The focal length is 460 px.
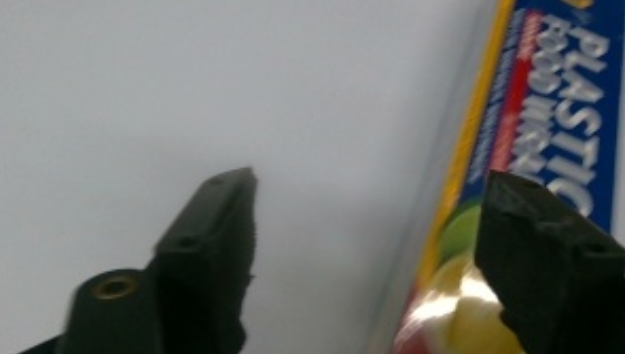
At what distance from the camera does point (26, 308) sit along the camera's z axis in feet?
0.547

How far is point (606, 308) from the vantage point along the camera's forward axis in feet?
0.225

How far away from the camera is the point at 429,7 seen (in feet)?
0.867

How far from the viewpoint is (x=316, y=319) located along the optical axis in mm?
171

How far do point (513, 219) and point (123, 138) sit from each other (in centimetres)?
17.4

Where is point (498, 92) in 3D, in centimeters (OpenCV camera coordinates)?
(6.4, -2.9, 15.7)

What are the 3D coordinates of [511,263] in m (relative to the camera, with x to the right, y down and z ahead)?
(0.037, 0.016, 0.084)

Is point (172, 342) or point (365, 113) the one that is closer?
point (172, 342)

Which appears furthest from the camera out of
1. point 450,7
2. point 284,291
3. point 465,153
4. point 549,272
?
point 450,7

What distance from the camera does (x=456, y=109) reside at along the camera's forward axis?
0.745 ft

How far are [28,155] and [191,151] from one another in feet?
0.225

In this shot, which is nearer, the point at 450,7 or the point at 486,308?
the point at 486,308

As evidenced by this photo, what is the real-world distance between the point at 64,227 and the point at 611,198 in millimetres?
196

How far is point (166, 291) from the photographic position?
73 mm

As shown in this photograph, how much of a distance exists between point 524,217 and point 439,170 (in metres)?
0.130

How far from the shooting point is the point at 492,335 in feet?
0.346

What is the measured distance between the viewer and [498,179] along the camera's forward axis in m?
0.091
